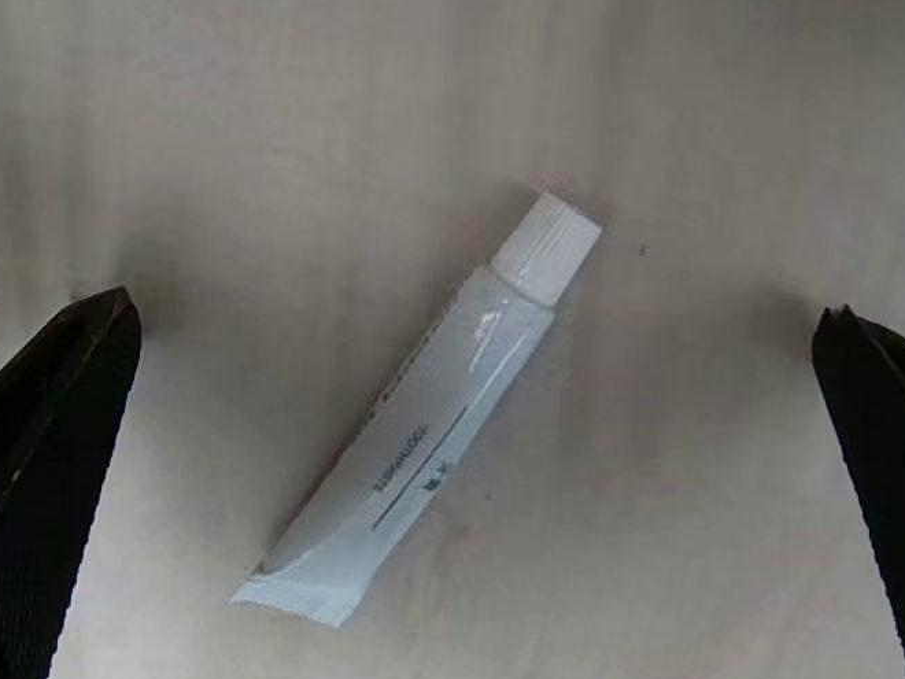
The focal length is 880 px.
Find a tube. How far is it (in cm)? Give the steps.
Position in the image: (425, 414)
Endpoints: (287, 612), (579, 210)
Span in the image = √((579 - 287)² + (612 - 210)²) = 497 px
Real span ≈ 7.8 cm
Distance = focal length × real span / span in the image = 880 × 7.8 / 497 = 13.8 cm
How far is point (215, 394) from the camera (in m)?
0.13
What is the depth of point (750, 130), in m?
0.12
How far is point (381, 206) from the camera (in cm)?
12.3
